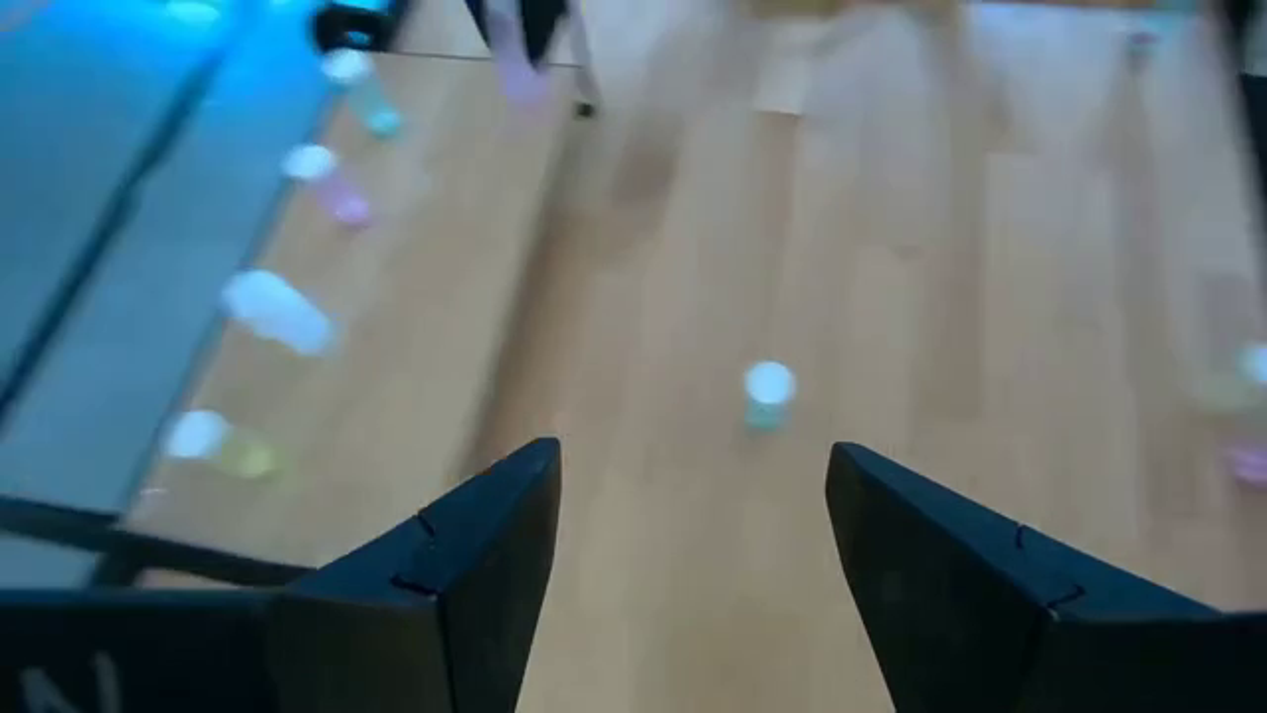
[INFO] the yellowish bottle at column 204, row 438 to the white bottle at column 266, row 304 dist (centimetres): 8.3
[INFO] width of the white bottle at column 266, row 304 in scene (centimetres): 3.6
[INFO] the white bottle at column 266, row 304 long side (centimetres): 6.8
